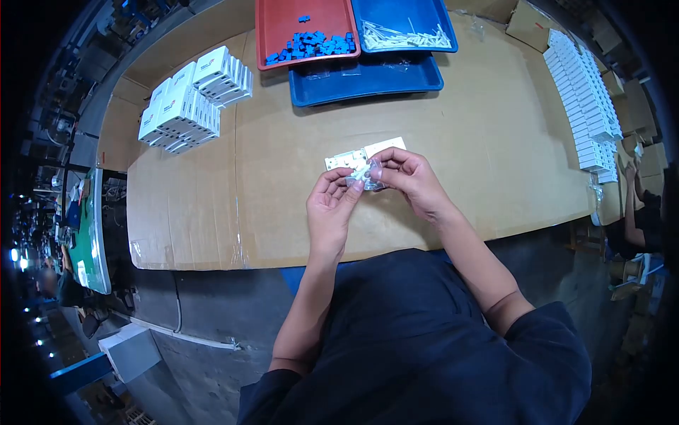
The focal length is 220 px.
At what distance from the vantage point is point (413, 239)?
44.7 centimetres

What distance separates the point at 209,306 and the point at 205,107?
1.399m

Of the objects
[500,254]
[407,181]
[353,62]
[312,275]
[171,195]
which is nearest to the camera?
[407,181]

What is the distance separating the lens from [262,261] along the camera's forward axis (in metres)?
0.483

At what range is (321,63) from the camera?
0.445 metres

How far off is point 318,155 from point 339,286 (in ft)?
0.916

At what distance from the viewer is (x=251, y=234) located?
0.480m

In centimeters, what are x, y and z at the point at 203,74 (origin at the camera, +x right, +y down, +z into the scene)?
(-32.4, -32.8, 33.8)

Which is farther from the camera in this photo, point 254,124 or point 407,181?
point 254,124

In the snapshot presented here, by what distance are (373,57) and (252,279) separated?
1339mm

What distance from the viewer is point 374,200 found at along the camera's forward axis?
0.458m

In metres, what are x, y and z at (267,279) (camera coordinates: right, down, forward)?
(-0.493, 0.384, 1.287)

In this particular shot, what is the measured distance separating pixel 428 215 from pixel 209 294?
1.561 meters

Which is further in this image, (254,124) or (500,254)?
(500,254)

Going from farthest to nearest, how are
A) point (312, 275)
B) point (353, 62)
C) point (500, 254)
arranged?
point (500, 254), point (353, 62), point (312, 275)

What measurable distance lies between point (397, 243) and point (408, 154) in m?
0.198

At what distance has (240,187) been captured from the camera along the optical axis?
1.591 feet

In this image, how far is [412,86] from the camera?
0.437 m

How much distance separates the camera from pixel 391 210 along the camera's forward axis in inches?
17.85

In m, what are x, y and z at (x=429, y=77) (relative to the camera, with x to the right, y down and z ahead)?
(0.208, -0.349, 0.431)

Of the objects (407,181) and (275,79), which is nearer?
(407,181)

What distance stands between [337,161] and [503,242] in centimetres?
90.8

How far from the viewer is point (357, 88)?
438mm
